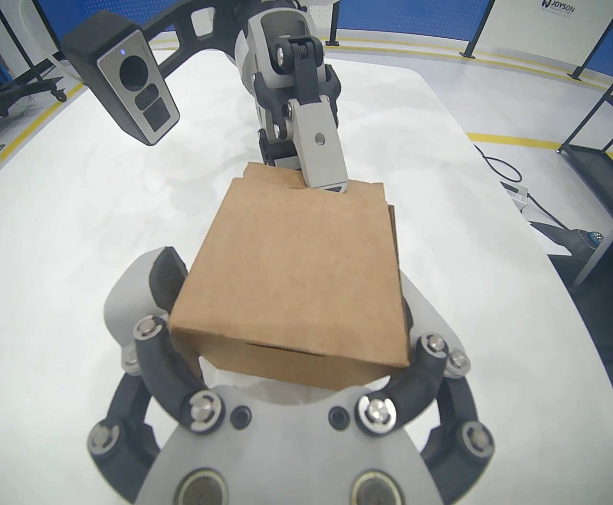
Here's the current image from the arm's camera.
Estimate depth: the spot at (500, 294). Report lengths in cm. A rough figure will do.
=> 18cm.
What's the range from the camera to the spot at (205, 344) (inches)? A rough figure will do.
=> 3in.
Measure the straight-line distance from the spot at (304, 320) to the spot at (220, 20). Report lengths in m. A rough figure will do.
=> 0.20m.
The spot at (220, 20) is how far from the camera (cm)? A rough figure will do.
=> 15cm.
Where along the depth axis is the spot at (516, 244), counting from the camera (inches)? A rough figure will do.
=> 8in.
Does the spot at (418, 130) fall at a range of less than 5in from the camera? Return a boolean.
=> False
